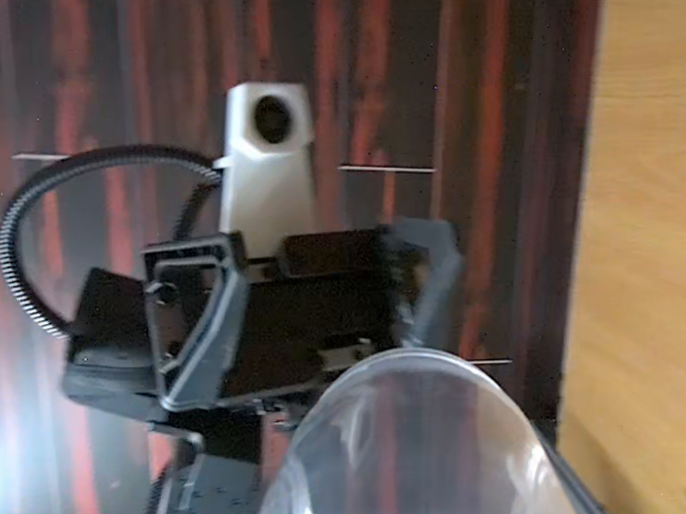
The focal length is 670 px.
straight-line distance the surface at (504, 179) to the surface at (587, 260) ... 146mm
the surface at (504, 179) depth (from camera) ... 799mm
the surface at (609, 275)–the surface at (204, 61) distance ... 480mm
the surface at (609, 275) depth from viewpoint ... 657mm
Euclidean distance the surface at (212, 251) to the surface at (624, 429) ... 508mm
